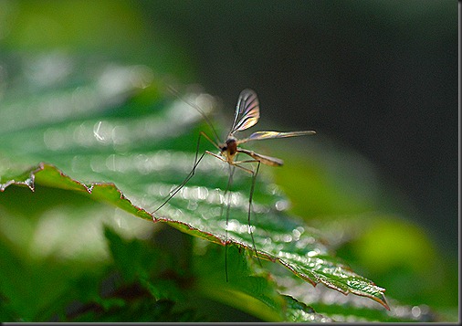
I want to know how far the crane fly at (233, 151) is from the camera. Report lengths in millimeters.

104 millimeters

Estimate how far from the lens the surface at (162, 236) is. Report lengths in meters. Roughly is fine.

0.12 meters

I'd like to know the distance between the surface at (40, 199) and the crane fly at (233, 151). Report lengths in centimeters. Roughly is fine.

4 centimeters

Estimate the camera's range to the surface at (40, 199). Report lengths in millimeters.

133 millimeters

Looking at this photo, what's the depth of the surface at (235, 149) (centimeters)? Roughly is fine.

10 centimeters

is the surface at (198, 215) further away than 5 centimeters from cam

Yes

